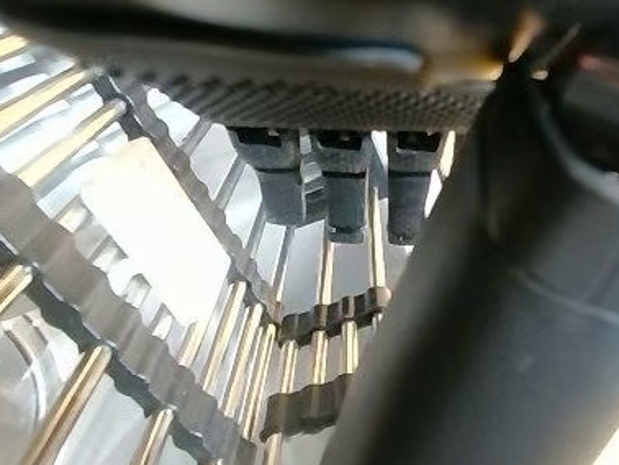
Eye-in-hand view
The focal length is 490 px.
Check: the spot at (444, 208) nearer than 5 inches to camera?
yes

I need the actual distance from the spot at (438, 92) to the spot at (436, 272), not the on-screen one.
1.1 inches

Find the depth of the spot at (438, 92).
2.8 inches

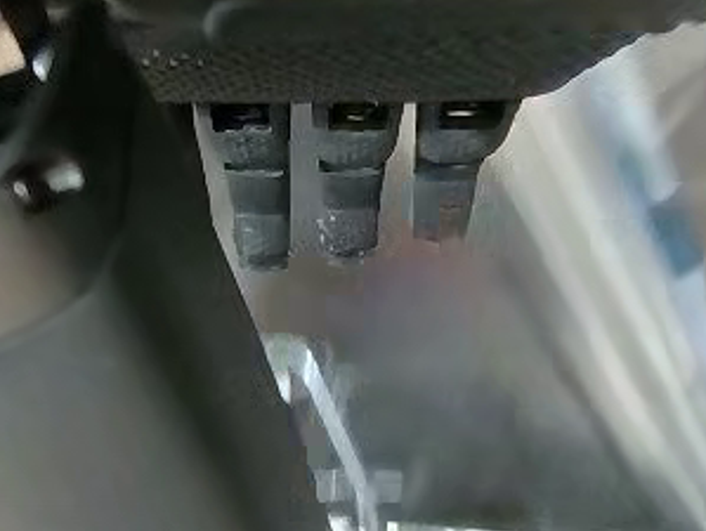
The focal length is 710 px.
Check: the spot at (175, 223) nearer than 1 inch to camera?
no

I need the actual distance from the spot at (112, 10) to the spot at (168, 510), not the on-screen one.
1.5 inches

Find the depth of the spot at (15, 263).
1.7 inches

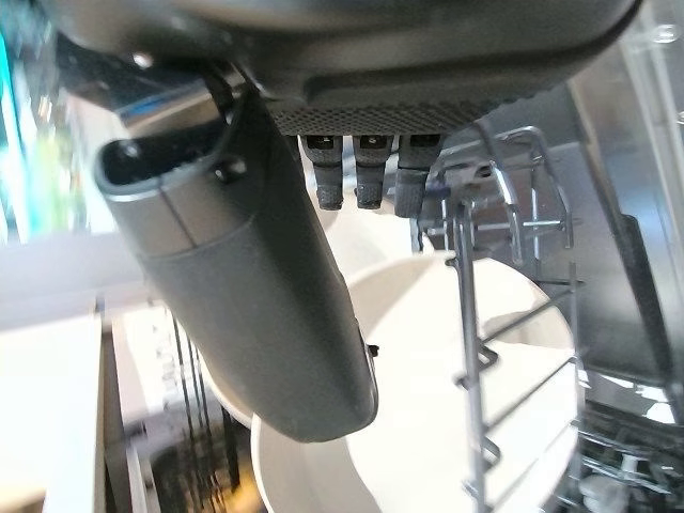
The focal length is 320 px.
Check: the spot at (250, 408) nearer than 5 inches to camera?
yes

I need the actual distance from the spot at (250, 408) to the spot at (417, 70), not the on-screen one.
3.0 inches

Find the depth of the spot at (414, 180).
5.7 inches

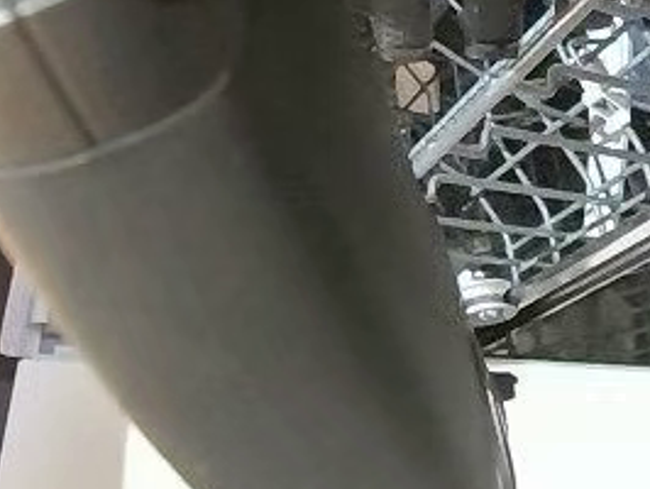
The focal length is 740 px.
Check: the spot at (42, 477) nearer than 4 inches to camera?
no

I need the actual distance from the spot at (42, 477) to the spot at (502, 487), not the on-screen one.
7.7 inches

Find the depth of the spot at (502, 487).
3.6 inches

